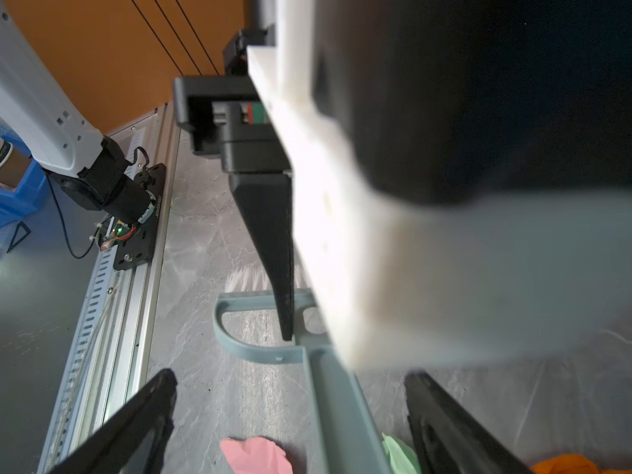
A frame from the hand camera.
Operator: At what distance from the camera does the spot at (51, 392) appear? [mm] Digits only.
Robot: 332
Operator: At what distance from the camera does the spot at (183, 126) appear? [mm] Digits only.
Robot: 84
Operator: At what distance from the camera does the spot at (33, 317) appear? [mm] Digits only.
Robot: 405
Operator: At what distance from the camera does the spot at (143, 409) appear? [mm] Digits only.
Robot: 71
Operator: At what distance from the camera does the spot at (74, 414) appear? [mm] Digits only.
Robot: 310
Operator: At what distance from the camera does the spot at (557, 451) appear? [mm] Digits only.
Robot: 207
